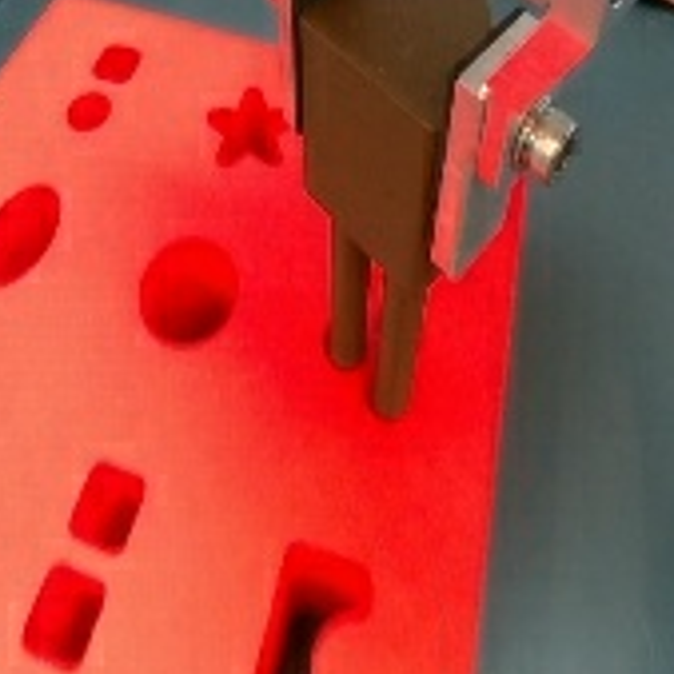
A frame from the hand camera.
> Where along the depth axis is the spot at pixel (640, 364), counting from the camera? Answer in a sentence.
The distance between the lens and the spot at pixel (640, 364) is 27.5 cm.
> In terms of depth, which comes first from the camera: the spot at pixel (117, 17) or the spot at pixel (21, 25)? Answer in a sentence.
Between the spot at pixel (117, 17) and the spot at pixel (21, 25), the one more in the foreground is the spot at pixel (117, 17).
> For this photo, is the spot at pixel (372, 25) or the spot at pixel (237, 504) closer to the camera? Answer in a sentence.
Of the spot at pixel (372, 25) and the spot at pixel (237, 504), nearest the camera position is the spot at pixel (372, 25).
